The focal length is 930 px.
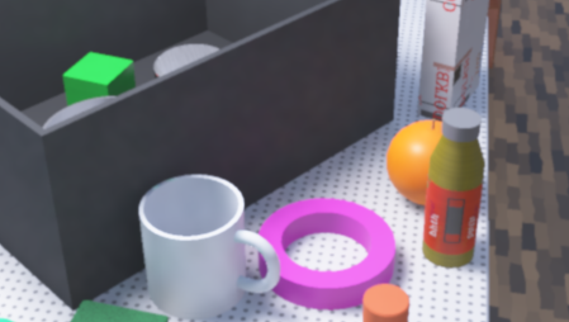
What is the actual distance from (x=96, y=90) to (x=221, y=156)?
0.209 metres

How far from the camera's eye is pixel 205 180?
30.01 inches

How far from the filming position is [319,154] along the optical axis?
0.910 meters

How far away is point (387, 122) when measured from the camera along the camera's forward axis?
38.32 inches

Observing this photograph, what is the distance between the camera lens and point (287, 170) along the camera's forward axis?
88.2cm

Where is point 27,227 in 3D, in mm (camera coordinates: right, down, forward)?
(-208, 54, 753)

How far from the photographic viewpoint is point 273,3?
1034 millimetres

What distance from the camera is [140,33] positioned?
1071 mm

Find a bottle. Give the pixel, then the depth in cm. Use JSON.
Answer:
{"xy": [454, 190], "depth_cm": 74.6}

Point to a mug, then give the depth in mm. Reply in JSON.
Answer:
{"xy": [199, 261], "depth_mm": 712}

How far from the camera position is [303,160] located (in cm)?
89.5

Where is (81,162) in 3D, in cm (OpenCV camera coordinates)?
(-15.2, 0.1, 69.3)

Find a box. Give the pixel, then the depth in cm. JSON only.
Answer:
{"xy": [455, 24], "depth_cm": 90.9}

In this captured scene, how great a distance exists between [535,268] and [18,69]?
145.4 cm

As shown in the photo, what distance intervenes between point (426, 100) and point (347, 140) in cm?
10.2

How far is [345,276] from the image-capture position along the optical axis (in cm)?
74.9
